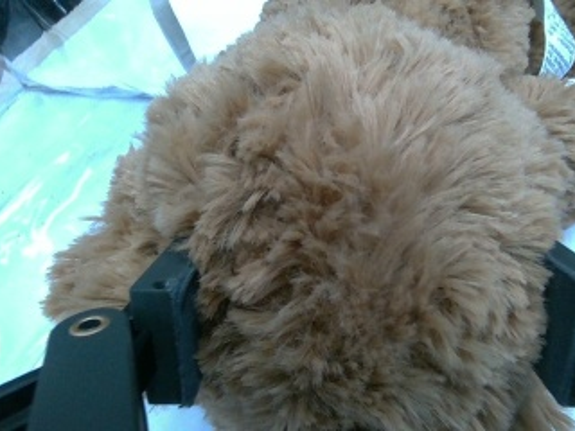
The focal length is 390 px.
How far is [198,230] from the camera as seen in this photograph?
0.077 m

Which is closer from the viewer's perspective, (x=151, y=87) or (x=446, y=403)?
(x=446, y=403)

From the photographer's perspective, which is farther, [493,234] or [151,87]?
[151,87]

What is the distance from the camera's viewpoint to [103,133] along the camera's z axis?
0.305 m

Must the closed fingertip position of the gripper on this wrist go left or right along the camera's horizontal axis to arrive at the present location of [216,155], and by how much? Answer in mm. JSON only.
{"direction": "left", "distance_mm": 34}

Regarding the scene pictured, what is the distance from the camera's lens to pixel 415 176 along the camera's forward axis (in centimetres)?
7.1

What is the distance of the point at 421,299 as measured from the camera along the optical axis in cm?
6.6

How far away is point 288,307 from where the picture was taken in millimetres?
70

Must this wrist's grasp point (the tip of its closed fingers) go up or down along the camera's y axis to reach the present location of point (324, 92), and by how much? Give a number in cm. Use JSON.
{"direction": "up", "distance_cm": 3.2}

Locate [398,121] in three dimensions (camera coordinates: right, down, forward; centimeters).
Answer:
(2.2, -1.8, 7.4)

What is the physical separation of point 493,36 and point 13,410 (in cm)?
19.2

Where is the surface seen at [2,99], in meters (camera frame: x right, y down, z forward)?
(-0.247, -0.101, 0.362)

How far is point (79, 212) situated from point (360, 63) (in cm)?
23.3

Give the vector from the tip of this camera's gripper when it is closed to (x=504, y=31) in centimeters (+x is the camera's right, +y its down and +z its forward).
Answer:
(7.3, -8.7, 4.6)

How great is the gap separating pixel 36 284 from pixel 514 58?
0.272 meters

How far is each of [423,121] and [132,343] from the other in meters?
0.065

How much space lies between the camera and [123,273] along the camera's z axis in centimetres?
9.3

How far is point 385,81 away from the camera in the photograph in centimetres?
7.9

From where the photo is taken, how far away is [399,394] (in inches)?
2.62

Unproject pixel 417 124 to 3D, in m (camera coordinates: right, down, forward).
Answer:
(0.026, -0.018, 0.074)

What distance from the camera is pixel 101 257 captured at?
9.9cm

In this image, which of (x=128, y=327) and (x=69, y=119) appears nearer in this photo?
(x=128, y=327)

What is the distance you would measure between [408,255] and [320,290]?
0.055ft

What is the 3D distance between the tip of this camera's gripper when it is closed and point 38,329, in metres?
0.189
